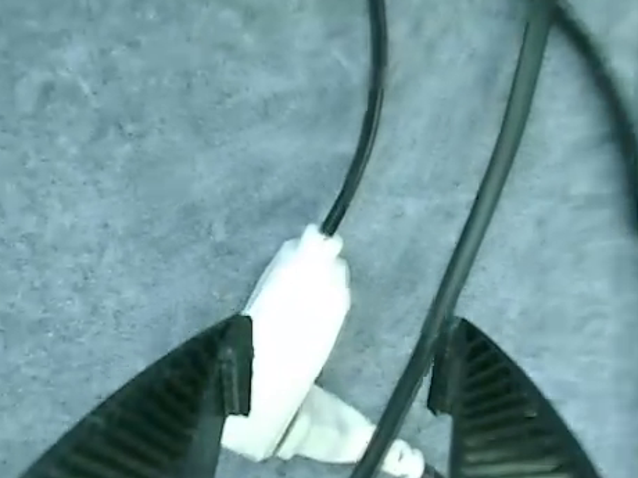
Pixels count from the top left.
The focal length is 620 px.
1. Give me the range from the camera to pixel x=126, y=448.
3.5 inches.
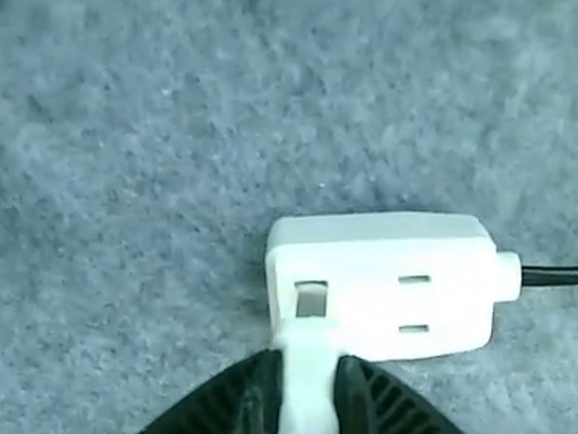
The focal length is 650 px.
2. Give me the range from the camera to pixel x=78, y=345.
6.3 inches.
